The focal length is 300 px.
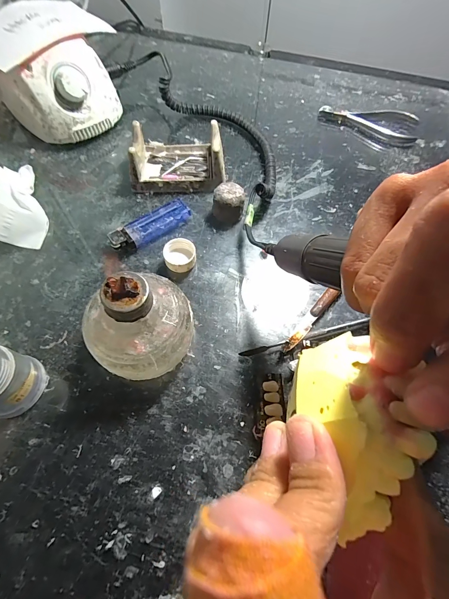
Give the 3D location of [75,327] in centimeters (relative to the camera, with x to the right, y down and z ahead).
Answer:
(-12.5, 2.3, 24.7)

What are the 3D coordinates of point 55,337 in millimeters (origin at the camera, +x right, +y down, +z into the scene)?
(-138, 31, 240)

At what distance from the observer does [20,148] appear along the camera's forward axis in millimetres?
340

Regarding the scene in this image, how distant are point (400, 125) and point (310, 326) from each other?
1.065 ft

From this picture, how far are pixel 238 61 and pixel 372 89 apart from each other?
199 millimetres

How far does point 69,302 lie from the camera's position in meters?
0.256

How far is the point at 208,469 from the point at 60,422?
110 millimetres

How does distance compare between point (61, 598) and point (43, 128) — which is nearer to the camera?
point (61, 598)

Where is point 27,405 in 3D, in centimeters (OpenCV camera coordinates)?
(-14.1, 7.6, 21.2)

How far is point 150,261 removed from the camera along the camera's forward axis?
0.913ft

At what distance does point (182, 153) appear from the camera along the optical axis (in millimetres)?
335

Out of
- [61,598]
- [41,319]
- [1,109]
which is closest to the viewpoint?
[61,598]

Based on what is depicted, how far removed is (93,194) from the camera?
313 millimetres

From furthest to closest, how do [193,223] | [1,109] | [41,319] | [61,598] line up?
[1,109], [193,223], [41,319], [61,598]

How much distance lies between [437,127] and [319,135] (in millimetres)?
158

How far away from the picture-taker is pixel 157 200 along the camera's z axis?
31.4cm

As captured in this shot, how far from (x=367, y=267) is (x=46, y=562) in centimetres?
24.1

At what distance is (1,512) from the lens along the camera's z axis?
7.36 inches

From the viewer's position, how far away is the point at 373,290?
0.101m

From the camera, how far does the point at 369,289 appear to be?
0.336 ft

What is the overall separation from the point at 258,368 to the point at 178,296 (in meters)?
0.085

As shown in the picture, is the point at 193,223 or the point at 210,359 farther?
the point at 193,223

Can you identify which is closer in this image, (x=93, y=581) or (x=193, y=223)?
(x=93, y=581)
